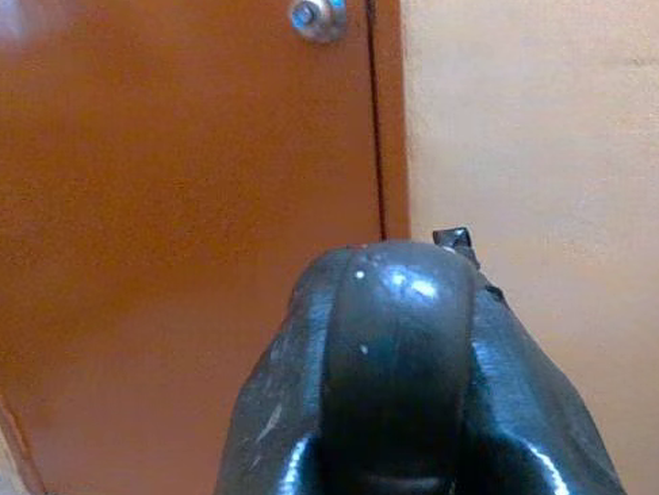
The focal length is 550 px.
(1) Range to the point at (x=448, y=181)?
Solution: 65.1 cm
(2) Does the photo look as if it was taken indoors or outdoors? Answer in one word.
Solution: Indoors
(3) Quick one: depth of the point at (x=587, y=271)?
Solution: 63.7 cm
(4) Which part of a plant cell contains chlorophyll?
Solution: The chloroplasts
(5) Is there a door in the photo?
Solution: Yes, there is a door on the left side.
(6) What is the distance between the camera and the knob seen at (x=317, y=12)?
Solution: 59.0 cm
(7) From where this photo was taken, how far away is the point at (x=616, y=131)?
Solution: 56.9 cm
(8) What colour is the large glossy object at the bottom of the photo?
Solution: Black
